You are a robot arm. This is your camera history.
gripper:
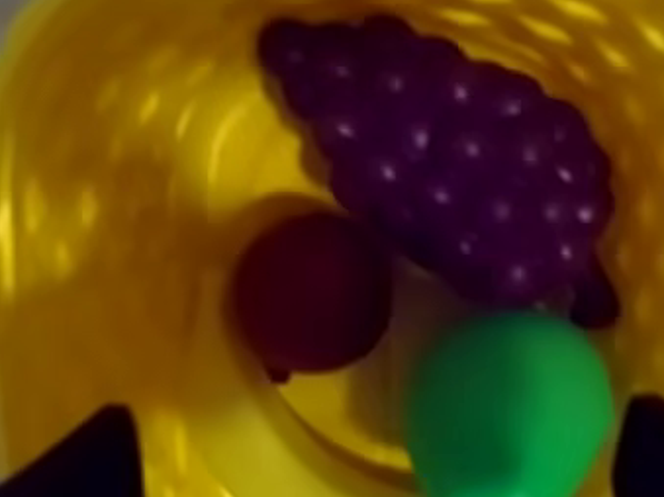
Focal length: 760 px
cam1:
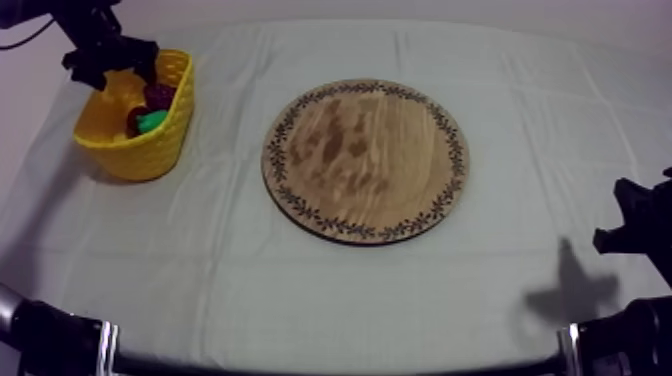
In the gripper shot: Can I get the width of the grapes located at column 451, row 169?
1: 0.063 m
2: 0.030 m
1
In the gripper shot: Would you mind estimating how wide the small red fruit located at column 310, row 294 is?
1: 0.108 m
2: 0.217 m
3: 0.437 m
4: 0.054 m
4
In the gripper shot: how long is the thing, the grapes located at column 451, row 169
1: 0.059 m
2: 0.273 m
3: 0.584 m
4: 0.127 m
4
